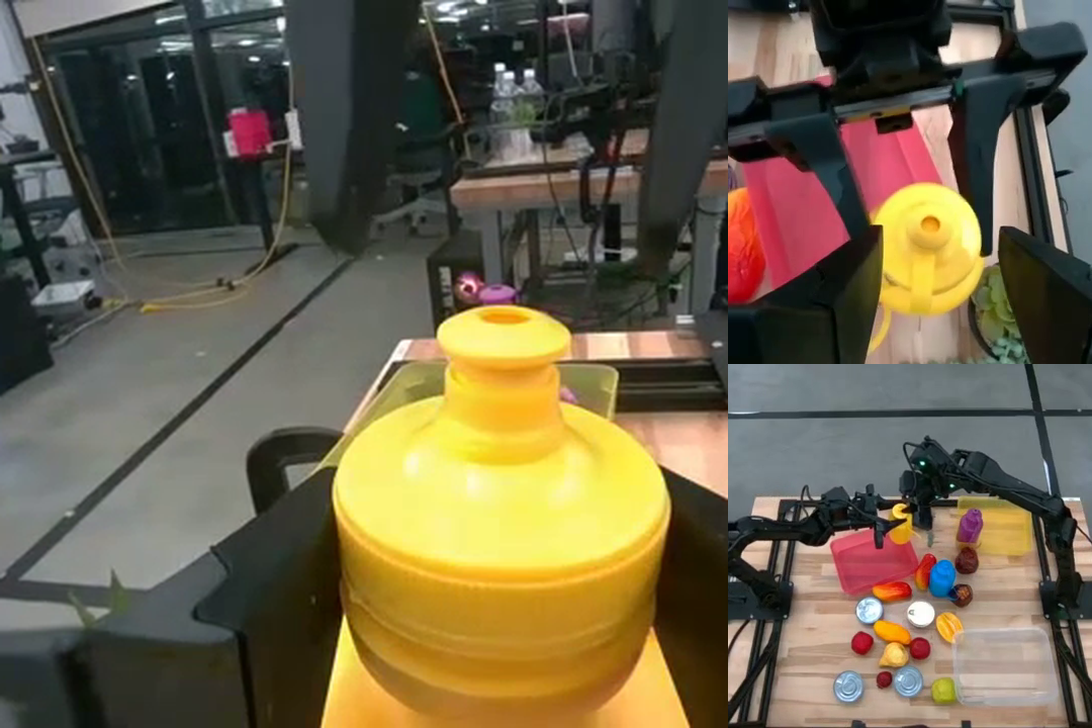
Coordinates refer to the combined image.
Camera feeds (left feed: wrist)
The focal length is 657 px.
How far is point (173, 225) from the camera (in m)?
5.245
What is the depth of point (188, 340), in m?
3.491
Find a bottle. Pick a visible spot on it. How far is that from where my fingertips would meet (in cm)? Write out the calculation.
Where the fingertips would meet: at (499, 484), depth ≈ 11.0 cm
Bottle: at (496, 508), depth ≈ 7.5 cm
Ahead = object depth - fingertip depth = 7.5 - 11.0 = -3.5 cm
Right of the fingertips ≈ -0.4 cm
Down from the fingertips ≈ -0.3 cm
Straight-line distance = √(ahead² + right² + down²) = √((-3.5)² + (-0.4)² + (-0.3)²) = 3.5 cm
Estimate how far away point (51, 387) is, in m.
3.143
